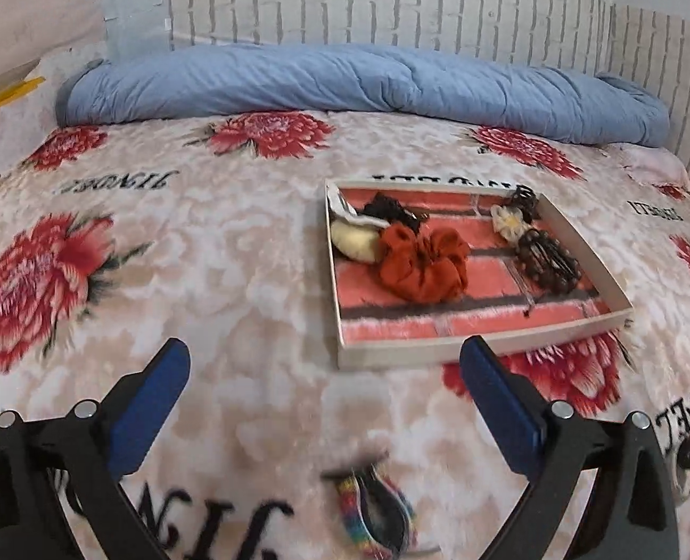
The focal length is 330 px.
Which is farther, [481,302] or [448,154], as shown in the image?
[448,154]

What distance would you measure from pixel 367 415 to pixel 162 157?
55.6 cm

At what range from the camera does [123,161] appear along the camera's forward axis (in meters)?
0.501

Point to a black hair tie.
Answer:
(390, 211)

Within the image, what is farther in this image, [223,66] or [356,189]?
[223,66]

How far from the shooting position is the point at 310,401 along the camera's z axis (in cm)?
22.8

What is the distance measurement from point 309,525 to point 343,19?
126.0 centimetres

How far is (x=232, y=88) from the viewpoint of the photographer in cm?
64.2

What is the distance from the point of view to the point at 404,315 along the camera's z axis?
11.39 inches

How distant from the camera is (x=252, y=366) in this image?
24.1 cm

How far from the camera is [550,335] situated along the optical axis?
0.252 m

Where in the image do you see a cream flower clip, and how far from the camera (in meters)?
[507,219], 0.380 meters

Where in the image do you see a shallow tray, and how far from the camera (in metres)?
(449, 324), 0.285 metres

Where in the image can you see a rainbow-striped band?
(371,511)

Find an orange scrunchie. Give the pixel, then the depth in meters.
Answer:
(422, 264), 0.295 meters

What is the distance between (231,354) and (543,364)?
27.6cm

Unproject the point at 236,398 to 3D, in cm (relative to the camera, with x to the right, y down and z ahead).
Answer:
(-7.8, 8.8, 22.2)

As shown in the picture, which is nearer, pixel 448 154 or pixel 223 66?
pixel 448 154

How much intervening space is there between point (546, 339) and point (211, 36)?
1.278 metres

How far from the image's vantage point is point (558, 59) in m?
0.929

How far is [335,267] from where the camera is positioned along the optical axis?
1.071 ft

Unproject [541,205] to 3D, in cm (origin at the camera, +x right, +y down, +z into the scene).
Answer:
(30.3, -10.6, 43.2)

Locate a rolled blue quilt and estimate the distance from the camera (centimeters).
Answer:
[366,86], 67.6 centimeters
